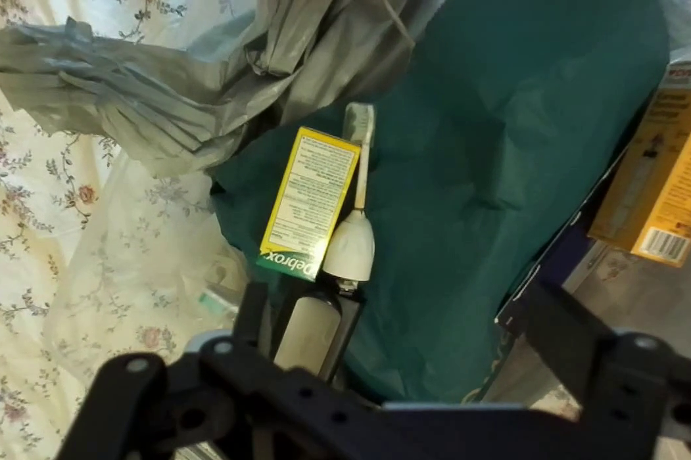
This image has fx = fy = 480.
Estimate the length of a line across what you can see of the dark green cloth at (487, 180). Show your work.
True size ≈ 15.2 cm
Endpoints: (377, 119), (562, 223)
Apparent size = √((562 − 377)² + (223 − 119)²) = 212 px
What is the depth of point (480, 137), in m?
0.27
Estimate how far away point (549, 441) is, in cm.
8.7
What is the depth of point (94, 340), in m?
0.72
